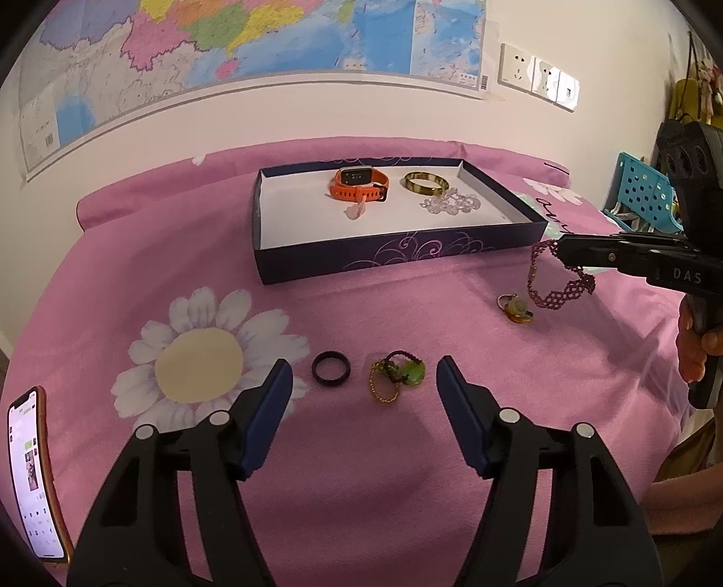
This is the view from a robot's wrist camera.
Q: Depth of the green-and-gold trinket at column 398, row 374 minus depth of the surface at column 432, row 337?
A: -2.9 centimetres
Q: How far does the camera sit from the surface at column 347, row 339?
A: 17.3 centimetres
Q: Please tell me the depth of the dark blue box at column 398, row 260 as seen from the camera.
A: 22.7 centimetres
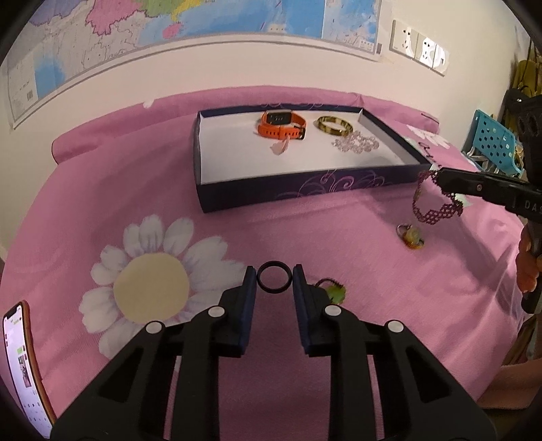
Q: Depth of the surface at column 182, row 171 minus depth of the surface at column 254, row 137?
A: -5.3 centimetres
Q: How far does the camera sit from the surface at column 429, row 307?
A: 12.4 centimetres
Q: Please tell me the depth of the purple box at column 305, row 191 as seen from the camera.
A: 19.4 centimetres
